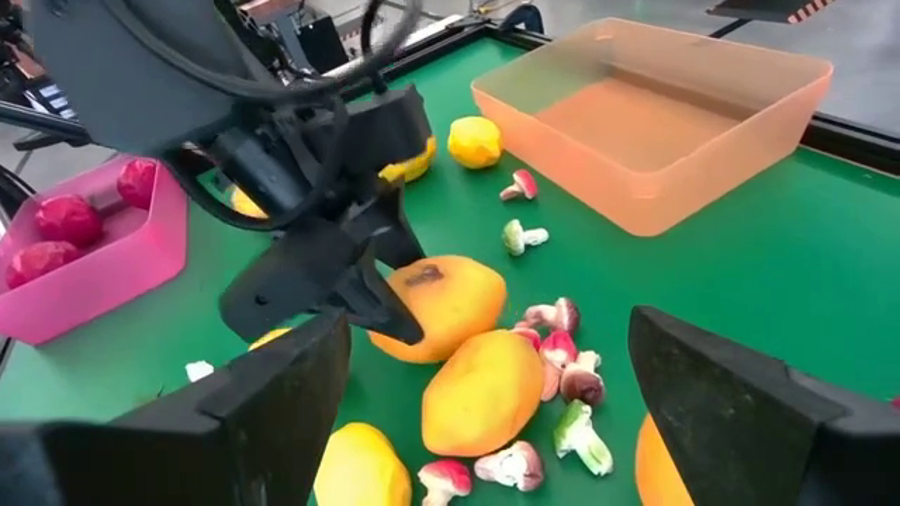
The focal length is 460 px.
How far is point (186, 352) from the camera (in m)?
0.400
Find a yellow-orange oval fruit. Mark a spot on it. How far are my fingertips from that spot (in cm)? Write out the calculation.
Where the fingertips would meet: pixel (494, 329), depth ≈ 10.9 cm
Yellow-orange oval fruit: pixel (483, 392), depth ≈ 23.8 cm
Ahead = object depth − fingertip depth = 23.8 − 10.9 = 12.9 cm
Right of the fingertips ≈ 0.7 cm
Down from the fingertips ≈ 5.5 cm
Distance = √(ahead² + right² + down²) = √(12.9² + 0.7² + 5.5²) = 14.0 cm
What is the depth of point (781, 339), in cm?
26.8
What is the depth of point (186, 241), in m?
0.541
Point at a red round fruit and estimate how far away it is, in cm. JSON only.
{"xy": [66, 218], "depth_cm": 56.7}
